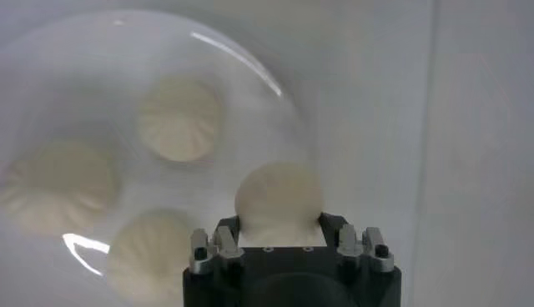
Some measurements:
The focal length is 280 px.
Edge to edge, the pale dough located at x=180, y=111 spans eight centimetres.
